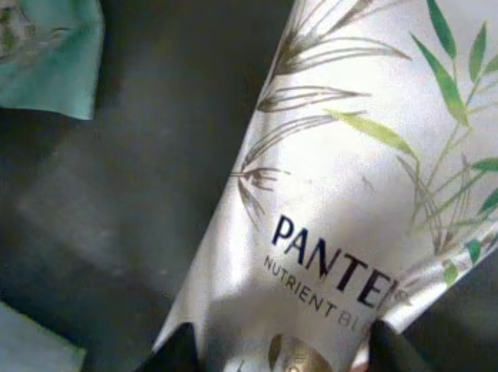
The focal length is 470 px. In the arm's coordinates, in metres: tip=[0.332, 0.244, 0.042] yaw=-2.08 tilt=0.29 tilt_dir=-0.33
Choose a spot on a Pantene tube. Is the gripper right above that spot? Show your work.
Pantene tube: pixel (403, 170)
Going straight down, the gripper lands at: (282, 346)
Offset right in the image ≈ 0.023 m
Offset up in the image ≈ 0.037 m
Image right, in the arm's axes = (cos(yaw), sin(yaw)) = (cos(-2.08), sin(-2.08)) = (-0.487, -0.873)
Image up, in the arm's axes = (-sin(yaw), cos(yaw)) = (0.873, -0.487)
Move = offset right × image right + offset up × image up = 0.023 × (-0.487, -0.873) + 0.037 × (0.873, -0.487) = (0.021, -0.038) m
Target = tip + move = (0.332, 0.244) + (0.021, -0.038) = (0.353, 0.206) m
Length of the move = √(0.021² + (-0.038)²) = 0.043 m
Lined up (within 0.02 m)? 0.043 ≥ 0.02, so no
